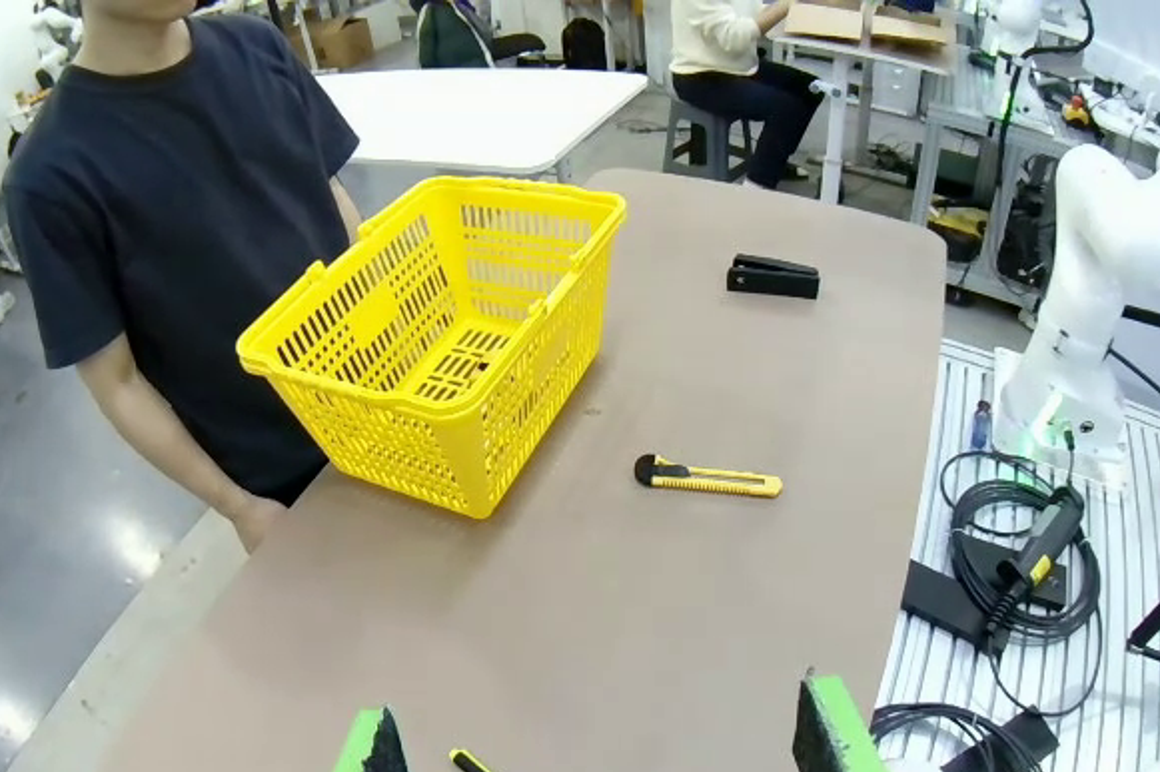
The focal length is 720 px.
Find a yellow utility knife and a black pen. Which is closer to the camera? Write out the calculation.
Yellow utility knife: at (659, 473), depth ≈ 69.8 cm
Black pen: at (464, 759), depth ≈ 53.3 cm
Depths: 53.3 < 69.8
Closer: black pen
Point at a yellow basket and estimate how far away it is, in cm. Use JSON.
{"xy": [428, 354], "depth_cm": 84.5}
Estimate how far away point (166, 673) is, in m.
0.612
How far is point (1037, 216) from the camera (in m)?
2.155
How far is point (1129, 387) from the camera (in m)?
1.175
